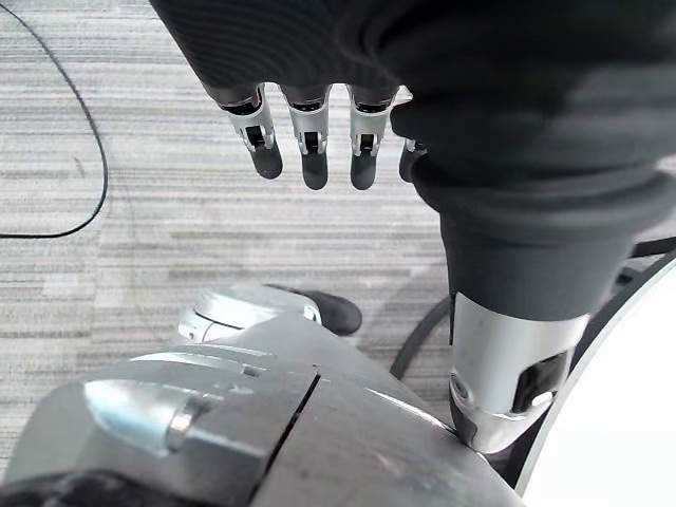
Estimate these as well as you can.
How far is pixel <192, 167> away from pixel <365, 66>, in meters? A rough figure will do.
0.57 m
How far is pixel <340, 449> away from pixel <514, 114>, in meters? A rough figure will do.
0.08 m
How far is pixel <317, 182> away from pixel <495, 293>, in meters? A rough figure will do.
0.19 m
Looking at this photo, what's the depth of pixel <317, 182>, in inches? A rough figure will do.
9 in
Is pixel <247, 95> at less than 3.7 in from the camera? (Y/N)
N
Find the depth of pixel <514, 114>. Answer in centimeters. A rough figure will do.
5 cm
